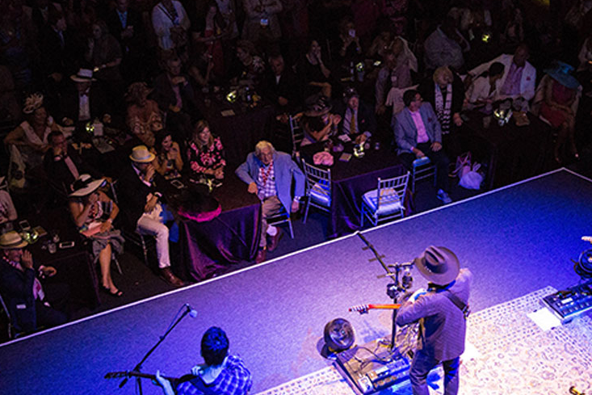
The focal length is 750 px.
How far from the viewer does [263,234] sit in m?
7.48

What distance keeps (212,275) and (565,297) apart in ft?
10.9

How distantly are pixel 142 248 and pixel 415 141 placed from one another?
305 centimetres

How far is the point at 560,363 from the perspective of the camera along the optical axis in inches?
232

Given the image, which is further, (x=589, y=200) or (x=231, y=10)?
(x=231, y=10)

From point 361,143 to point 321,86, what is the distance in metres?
1.34

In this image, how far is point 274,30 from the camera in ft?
32.6

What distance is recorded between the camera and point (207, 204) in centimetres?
701

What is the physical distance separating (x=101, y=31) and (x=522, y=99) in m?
4.96

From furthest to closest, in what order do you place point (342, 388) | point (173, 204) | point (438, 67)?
point (438, 67) → point (173, 204) → point (342, 388)

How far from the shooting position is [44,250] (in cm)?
666

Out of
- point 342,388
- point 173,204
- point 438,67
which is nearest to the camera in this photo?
point 342,388

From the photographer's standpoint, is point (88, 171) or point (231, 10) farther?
point (231, 10)

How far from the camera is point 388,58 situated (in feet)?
28.1

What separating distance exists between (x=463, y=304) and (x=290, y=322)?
1983 mm

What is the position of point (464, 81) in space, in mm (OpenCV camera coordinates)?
(2024, -1397, 8870)

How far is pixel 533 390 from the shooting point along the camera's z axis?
5.67 m

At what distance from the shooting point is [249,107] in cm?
847

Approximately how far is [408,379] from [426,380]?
0.59 meters

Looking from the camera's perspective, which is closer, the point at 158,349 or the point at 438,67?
the point at 158,349

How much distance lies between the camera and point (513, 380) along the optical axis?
5.76 meters

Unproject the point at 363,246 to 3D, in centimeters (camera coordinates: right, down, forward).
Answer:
(67, 48, 733)

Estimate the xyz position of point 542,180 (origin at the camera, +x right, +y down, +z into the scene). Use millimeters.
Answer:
(2734, -189, 8139)
